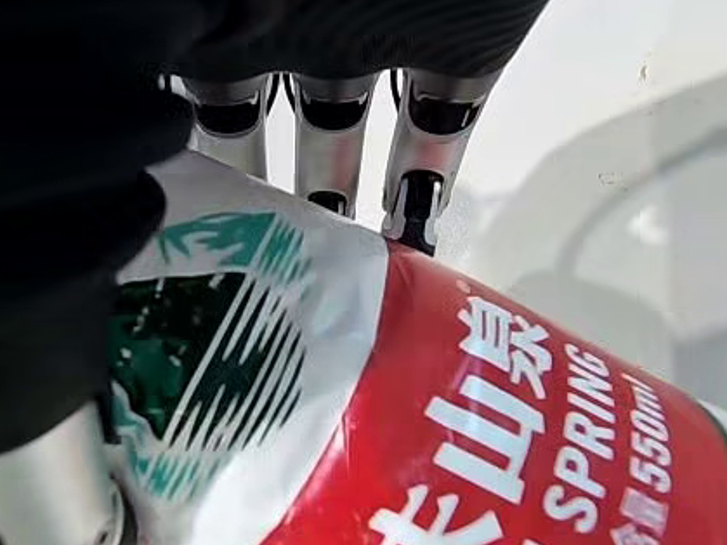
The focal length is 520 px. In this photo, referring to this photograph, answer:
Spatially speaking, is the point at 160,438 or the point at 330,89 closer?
the point at 160,438

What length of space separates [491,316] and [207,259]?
0.047m

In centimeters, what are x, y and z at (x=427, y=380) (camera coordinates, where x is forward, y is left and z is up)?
(7.9, -0.9, -1.6)

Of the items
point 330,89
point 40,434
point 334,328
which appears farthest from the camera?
point 330,89

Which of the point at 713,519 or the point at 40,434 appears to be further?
the point at 713,519

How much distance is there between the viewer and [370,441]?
75mm

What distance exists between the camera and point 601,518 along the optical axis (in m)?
0.077

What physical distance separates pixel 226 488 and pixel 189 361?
0.018m

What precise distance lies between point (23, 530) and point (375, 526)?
45 mm

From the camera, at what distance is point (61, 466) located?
0.061 meters

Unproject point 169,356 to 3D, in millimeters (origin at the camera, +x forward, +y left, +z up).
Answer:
(71, 27, -12)

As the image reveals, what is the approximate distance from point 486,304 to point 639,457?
3.0cm

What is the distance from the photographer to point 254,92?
112mm

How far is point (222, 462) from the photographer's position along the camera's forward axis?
72mm

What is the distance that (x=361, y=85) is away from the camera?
11.5 centimetres

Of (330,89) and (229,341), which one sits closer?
(229,341)

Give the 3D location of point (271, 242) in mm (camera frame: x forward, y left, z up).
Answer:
(80, 14, 5)

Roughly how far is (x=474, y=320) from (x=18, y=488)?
2.66 inches

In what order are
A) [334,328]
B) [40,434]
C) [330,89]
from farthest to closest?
[330,89]
[334,328]
[40,434]

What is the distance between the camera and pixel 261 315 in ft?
0.249

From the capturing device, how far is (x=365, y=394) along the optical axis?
0.076 m

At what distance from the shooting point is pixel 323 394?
7.5 cm
